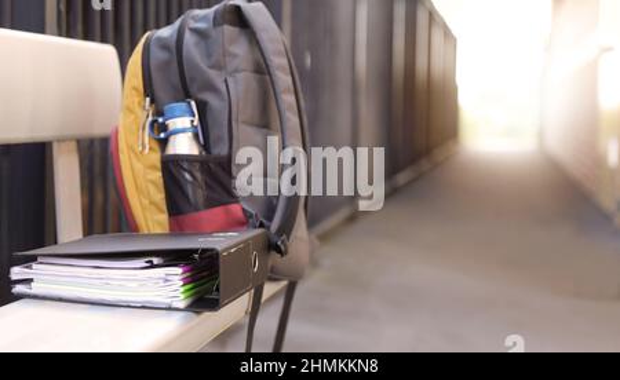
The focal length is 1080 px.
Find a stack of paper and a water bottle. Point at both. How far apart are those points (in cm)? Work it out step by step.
Stack of paper: at (119, 281), depth ≈ 129.8 cm
Water bottle: at (179, 130), depth ≈ 152.7 cm
Offset across the image ≈ 19.9 cm
Depth offset = 152.7 - 129.8 = 22.9 cm
Total distance = √(offset across the image² + depth offset²) = √(19.9² + 22.9²) = 30.3 cm
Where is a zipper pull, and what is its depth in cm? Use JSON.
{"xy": [145, 128], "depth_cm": 153.6}
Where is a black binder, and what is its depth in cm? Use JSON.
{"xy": [223, 247], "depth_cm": 126.0}
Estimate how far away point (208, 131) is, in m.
1.551
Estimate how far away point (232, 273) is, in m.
1.283
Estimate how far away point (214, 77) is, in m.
1.536
